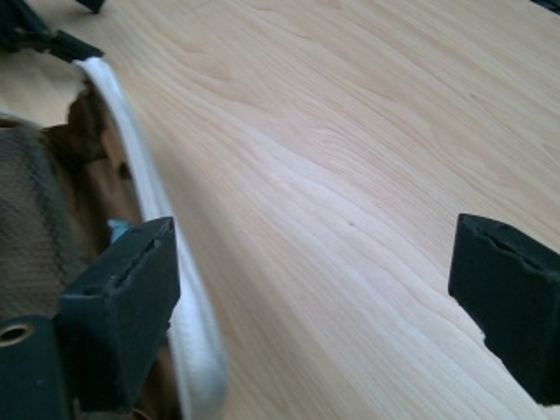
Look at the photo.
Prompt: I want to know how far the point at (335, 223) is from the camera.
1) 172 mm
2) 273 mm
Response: 2

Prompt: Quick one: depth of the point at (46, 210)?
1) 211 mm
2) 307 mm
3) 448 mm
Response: 1

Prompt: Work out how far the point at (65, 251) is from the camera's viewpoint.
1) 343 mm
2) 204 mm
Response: 2

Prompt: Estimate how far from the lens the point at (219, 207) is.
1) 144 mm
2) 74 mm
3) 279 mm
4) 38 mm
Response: 3

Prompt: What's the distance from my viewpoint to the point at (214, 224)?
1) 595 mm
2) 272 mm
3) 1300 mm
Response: 2

